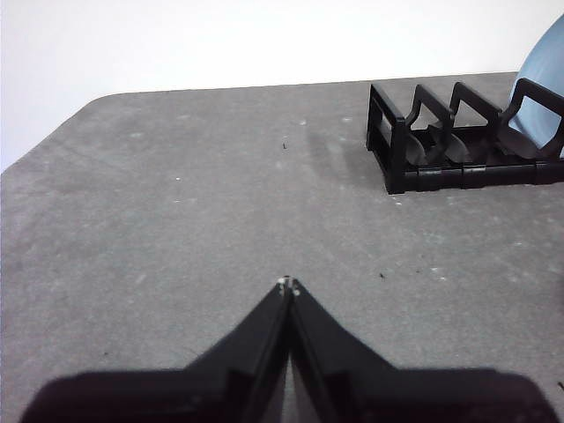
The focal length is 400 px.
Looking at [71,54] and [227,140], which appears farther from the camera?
[71,54]

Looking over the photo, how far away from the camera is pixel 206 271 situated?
1.039 feet

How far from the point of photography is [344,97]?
66.7 cm

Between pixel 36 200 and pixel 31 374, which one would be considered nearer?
pixel 31 374

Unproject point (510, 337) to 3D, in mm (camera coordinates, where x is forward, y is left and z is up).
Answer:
(253, -139, -79)

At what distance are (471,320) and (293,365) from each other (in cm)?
19.2

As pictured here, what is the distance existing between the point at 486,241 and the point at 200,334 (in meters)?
0.240

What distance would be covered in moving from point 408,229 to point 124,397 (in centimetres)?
32.6

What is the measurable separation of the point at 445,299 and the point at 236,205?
21.0cm

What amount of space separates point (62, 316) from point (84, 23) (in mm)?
600

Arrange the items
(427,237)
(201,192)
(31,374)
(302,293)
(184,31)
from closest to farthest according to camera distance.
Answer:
1. (302,293)
2. (31,374)
3. (427,237)
4. (201,192)
5. (184,31)

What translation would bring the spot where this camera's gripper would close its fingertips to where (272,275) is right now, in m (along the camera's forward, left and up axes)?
(0.178, 0.012, -0.022)

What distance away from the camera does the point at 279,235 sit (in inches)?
13.87

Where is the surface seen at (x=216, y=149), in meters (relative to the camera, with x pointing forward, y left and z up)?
(0.514, 0.093, 0.081)

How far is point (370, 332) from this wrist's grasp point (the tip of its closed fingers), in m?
0.148

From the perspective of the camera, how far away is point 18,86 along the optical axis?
0.736 m

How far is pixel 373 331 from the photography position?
0.859 feet

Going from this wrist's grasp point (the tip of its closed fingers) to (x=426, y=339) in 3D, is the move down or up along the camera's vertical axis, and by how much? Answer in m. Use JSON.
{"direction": "down", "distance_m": 0.054}

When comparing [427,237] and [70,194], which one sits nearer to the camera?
[427,237]

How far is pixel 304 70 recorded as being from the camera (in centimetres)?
74.3

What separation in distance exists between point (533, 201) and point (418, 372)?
0.389m

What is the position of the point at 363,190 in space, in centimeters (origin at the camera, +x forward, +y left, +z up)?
(41.1, -7.7, 2.2)

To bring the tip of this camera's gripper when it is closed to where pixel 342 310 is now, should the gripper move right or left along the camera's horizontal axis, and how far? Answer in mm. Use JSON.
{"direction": "right", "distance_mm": 37}

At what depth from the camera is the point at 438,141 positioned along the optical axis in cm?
43.2

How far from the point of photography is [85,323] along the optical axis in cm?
27.8

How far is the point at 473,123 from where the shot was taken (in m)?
0.548

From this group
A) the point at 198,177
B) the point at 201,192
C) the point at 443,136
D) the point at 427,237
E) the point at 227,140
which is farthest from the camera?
the point at 227,140
